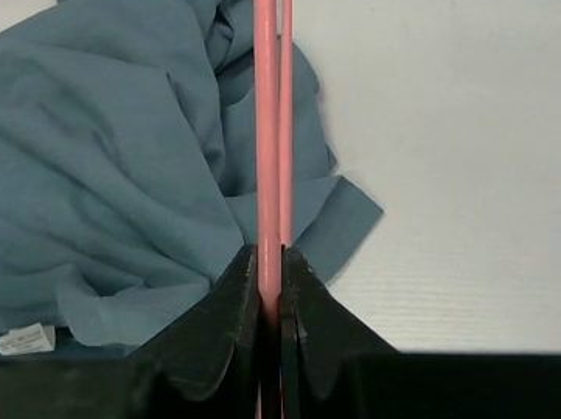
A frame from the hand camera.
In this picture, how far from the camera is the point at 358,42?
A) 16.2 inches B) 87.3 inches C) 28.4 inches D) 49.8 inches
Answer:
A) 16.2 inches
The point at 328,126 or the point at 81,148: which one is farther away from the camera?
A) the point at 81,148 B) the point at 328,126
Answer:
B) the point at 328,126
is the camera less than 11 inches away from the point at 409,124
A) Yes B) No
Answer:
B) No
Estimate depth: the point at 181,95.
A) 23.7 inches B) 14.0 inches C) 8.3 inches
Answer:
B) 14.0 inches
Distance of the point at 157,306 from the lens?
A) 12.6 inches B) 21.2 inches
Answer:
A) 12.6 inches
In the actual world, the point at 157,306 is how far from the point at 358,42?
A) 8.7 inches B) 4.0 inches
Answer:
A) 8.7 inches
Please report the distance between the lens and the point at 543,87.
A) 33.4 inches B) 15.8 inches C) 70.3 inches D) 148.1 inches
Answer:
B) 15.8 inches
